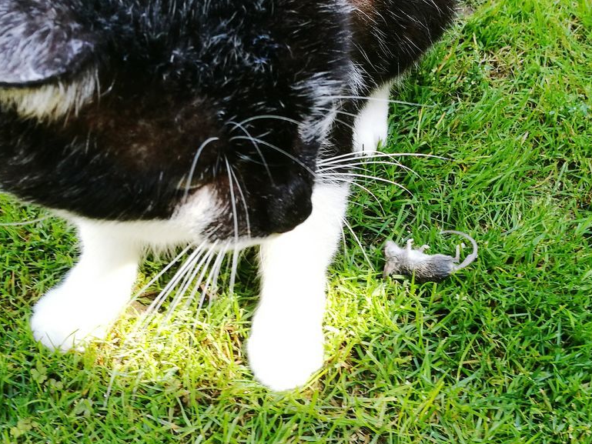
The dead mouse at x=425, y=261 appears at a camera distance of 45.9 cm.
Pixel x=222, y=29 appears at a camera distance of 30.2 cm.
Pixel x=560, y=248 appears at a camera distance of 47.5 cm.
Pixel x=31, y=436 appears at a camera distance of 40.0 cm.
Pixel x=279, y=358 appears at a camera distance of 41.4 cm.
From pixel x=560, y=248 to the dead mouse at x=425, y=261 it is 7.9 cm.
